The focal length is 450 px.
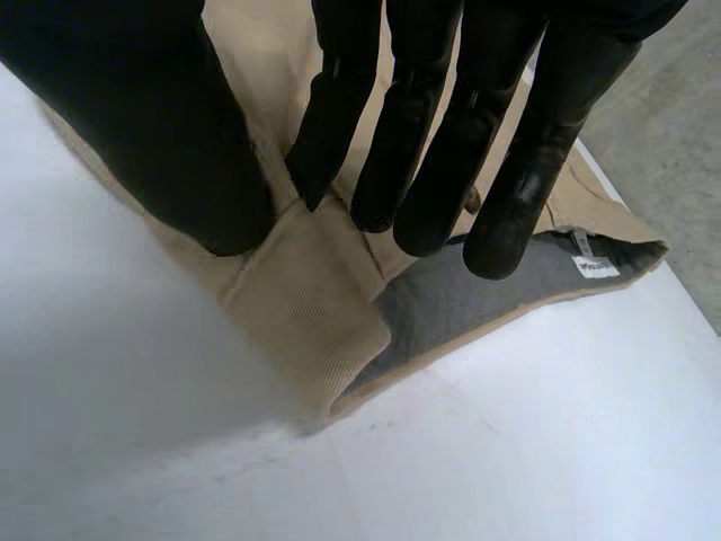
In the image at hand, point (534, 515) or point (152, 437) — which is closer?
point (152, 437)

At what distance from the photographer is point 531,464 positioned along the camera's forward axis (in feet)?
0.56

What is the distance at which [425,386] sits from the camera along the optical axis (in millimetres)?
157

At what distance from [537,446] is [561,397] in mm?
40

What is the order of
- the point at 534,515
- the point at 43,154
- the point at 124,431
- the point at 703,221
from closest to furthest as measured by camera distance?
the point at 124,431 → the point at 43,154 → the point at 534,515 → the point at 703,221

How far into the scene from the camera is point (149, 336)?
108mm

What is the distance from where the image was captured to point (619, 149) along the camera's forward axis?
1.826ft

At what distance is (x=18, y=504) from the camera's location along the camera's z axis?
79 mm

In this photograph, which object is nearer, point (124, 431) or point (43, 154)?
point (124, 431)

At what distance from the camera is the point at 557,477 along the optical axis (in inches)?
6.87

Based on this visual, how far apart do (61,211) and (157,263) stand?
0.03 metres

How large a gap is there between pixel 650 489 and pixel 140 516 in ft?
0.76

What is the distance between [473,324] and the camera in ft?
0.63

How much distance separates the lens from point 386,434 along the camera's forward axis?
0.14 meters

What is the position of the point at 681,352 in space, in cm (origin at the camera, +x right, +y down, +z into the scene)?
(26.7, 7.0, 36.1)

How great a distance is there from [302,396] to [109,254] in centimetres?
6.3

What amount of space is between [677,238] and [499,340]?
0.45m

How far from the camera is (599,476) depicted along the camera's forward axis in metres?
0.19

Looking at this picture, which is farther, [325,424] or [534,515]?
[534,515]

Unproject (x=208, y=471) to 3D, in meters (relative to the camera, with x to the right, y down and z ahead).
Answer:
(-0.033, 0.046, 0.100)

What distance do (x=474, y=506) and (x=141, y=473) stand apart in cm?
10.2

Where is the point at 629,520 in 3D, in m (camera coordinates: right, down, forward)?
(0.117, 0.109, 0.189)

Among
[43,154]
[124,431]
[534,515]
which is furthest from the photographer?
[534,515]
